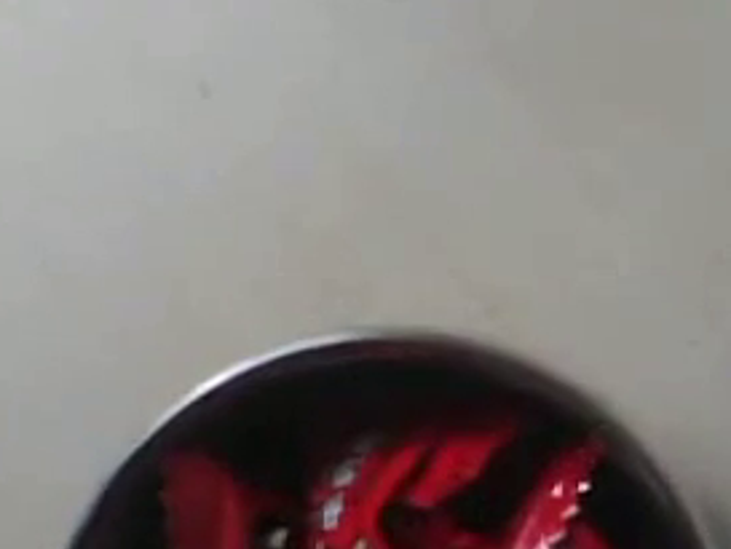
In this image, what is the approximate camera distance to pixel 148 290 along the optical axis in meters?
0.217

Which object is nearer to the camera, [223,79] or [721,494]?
[721,494]

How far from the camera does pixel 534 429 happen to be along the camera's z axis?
14.0cm

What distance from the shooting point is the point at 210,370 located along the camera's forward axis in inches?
8.39

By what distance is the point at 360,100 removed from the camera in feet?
0.710

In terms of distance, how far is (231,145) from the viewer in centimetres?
21.9

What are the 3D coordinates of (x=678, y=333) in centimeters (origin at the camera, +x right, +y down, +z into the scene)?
(4.8, 0.9, 20.2)

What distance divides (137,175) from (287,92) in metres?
0.028

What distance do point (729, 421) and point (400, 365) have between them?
79 mm

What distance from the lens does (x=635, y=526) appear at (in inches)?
5.35

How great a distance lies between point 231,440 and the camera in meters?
0.141

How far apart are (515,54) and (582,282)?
0.038 m

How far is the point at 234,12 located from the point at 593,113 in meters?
0.062

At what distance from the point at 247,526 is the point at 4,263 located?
10.2cm

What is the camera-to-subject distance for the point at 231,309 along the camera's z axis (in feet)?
0.703

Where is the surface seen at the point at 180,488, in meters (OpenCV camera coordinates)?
(-0.019, 0.022, 0.136)

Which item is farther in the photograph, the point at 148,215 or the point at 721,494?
the point at 148,215

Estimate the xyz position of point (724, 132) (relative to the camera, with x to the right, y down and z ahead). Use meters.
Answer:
(0.056, -0.022, 0.206)

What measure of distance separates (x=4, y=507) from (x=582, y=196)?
106 millimetres

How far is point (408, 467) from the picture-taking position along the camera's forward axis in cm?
13.8
